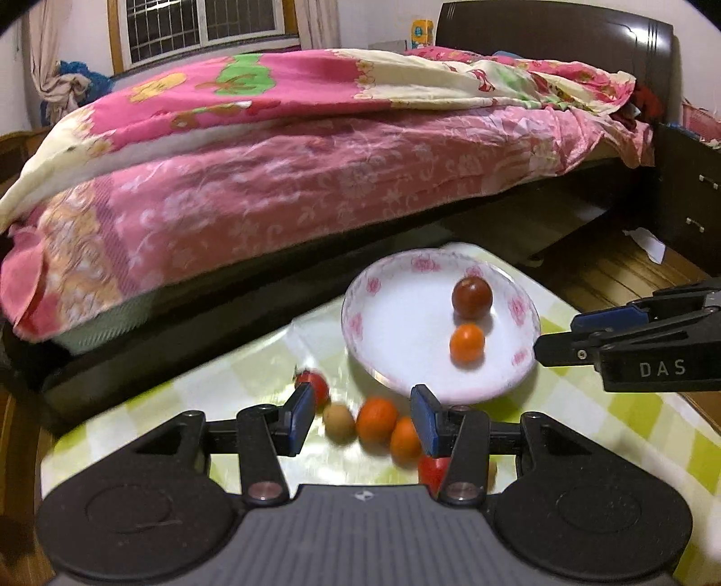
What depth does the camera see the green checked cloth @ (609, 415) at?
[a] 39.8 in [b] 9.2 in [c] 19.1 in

[b]

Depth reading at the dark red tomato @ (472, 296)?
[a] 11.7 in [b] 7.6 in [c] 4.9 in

[a]

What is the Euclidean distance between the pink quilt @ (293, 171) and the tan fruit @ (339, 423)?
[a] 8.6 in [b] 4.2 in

[a]

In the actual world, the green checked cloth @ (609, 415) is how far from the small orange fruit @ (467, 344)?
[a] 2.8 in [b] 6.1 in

[b]

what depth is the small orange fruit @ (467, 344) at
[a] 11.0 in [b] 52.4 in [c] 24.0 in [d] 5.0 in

[a]

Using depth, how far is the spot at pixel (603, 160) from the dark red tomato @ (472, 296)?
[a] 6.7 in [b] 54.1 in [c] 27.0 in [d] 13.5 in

[c]

